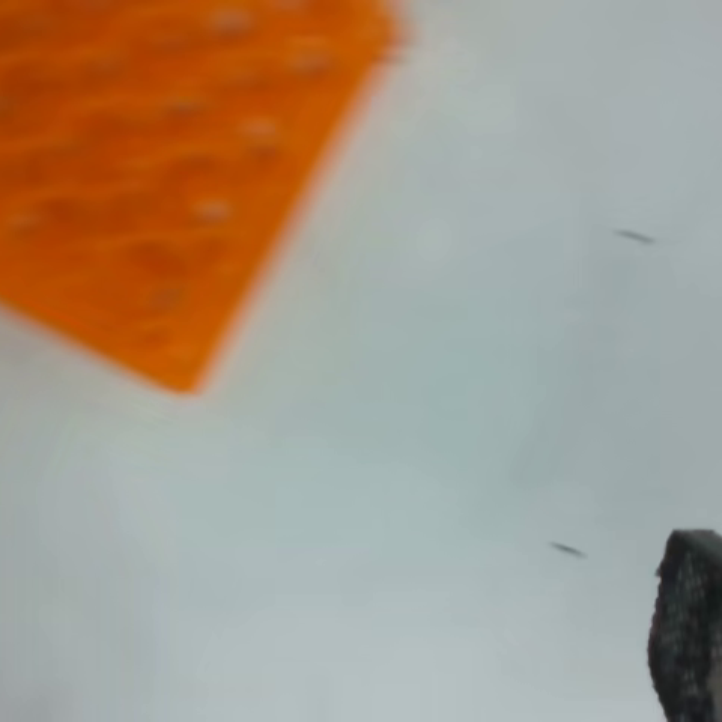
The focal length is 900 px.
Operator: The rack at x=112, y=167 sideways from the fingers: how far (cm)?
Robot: 6 centimetres left.
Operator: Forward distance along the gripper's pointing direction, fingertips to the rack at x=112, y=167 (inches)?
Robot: That'd be 10 inches.
